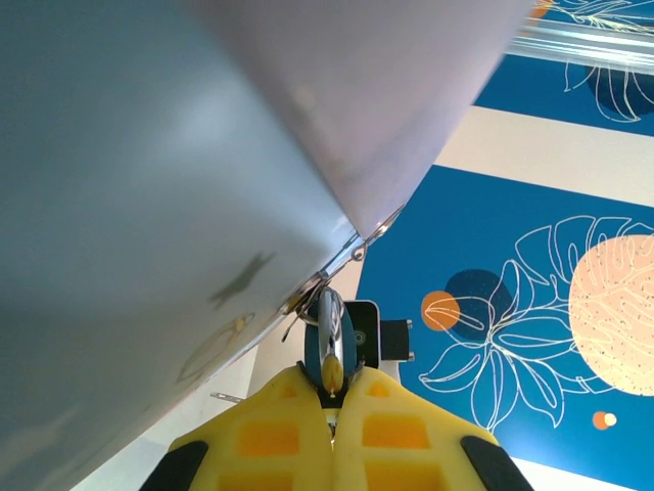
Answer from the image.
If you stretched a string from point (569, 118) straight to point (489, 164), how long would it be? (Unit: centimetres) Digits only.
15

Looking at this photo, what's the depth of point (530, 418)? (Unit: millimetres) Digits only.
598

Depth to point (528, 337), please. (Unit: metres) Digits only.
0.61

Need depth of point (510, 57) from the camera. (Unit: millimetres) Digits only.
661

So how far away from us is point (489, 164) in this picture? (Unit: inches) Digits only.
25

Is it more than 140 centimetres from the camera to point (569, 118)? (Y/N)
N.

